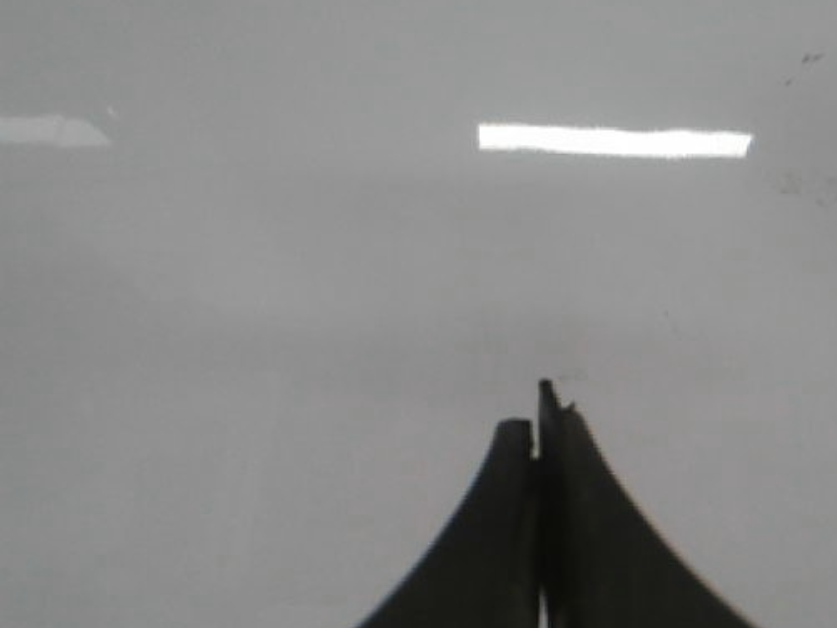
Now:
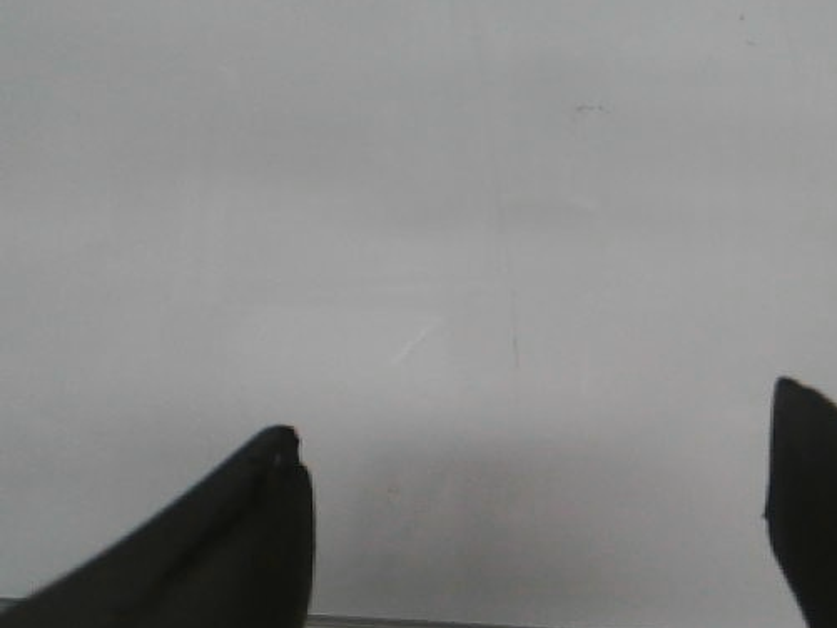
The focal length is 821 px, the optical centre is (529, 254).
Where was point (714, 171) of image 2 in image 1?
[663, 419]
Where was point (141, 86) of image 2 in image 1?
[250, 370]
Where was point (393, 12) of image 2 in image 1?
[431, 313]
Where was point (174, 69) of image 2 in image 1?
[275, 358]
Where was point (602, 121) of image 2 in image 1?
[578, 384]
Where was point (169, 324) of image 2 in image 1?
[243, 562]
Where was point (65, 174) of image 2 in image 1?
[184, 438]
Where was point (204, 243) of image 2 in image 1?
[280, 489]
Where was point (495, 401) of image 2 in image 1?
hidden
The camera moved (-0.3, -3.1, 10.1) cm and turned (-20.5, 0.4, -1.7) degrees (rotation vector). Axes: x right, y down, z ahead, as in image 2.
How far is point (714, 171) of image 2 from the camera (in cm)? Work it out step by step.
Match in image 1: (663, 419)
Lens distortion: small
Corrected for the turn = (663, 419) rotated by (20.5, -0.4, 1.7) degrees = (656, 126)
Disparity in x = 656 − 714 = -58 px
Pixels from centre = 656 − 529 = 127 px
Depth = (focal length × move right − pixels from centre × move ahead) ÷ disparity = (821 × (-0.3) − 127 × 10.1) ÷ (-58) = (-246.3 − 1282.7) ÷ (-58) = -1529 ÷ (-58) = 26.4 cm
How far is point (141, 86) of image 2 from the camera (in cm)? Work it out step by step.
Match in image 1: (250, 370)
Lens distortion: small
Corrected for the turn = (250, 370) rotated by (20.5, -0.4, 1.7) degrees = (240, 64)
Disparity in x = 240 − 141 = 99 px
Pixels from centre = 240 − 529 = -289 px
Depth = (focal length × move right − pixels from centre × move ahead) ÷ disparity = (821 × (-0.3) − (-289) × 10.1) ÷ 99 = (-246.3 − (-2918.9)) ÷ 99 = 2672.6 ÷ 99 = 27.0 cm
